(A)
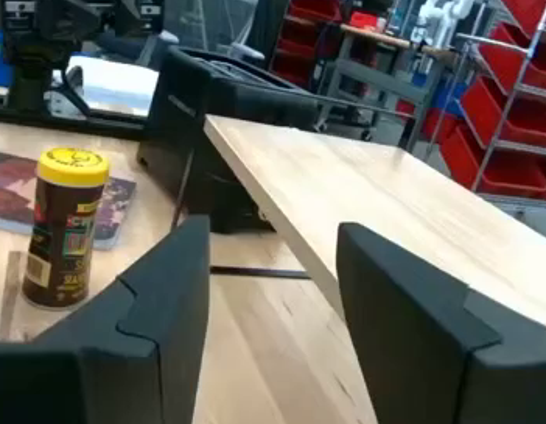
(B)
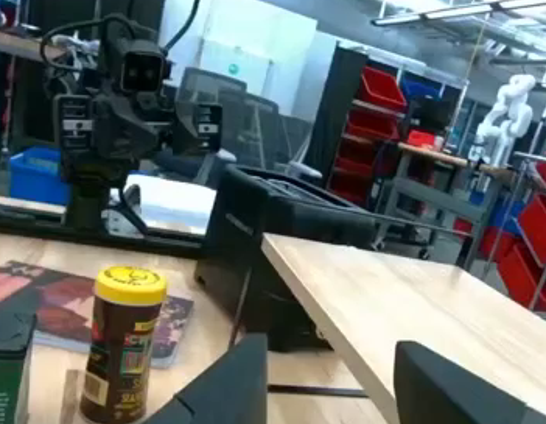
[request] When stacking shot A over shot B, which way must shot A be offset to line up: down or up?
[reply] Down
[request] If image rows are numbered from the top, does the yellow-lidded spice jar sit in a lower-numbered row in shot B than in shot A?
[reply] No
